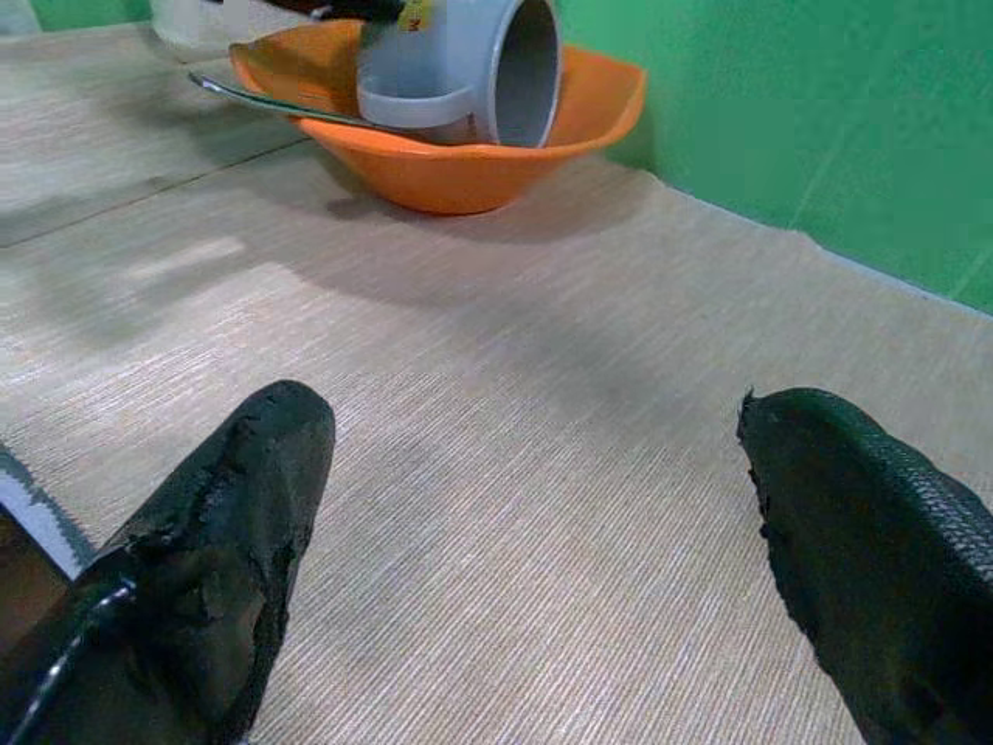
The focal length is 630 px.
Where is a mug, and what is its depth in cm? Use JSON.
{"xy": [467, 70], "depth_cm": 27.4}
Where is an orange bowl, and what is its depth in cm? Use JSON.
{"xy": [304, 62], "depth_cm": 31.7}
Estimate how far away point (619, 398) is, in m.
0.22
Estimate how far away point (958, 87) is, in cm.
25.1
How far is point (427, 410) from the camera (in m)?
0.21
